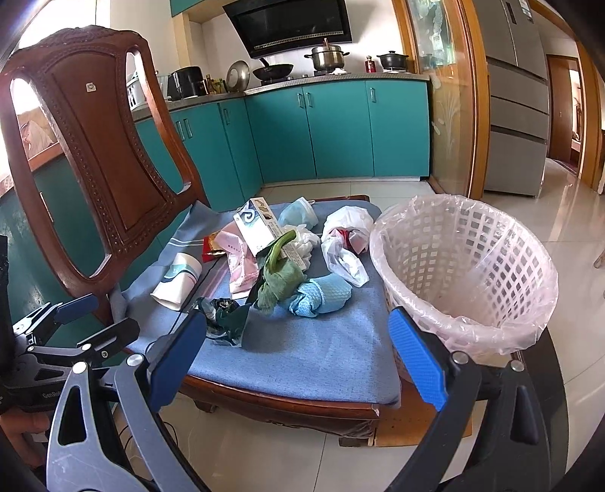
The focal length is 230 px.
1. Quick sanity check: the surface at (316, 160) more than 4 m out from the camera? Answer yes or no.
No.
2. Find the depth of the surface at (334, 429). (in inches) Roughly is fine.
9 in.
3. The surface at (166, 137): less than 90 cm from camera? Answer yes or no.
Yes.
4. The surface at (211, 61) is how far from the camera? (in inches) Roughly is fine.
60 in.
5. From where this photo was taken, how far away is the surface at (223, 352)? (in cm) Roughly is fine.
23 cm.
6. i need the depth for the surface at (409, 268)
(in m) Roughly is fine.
0.39 m.
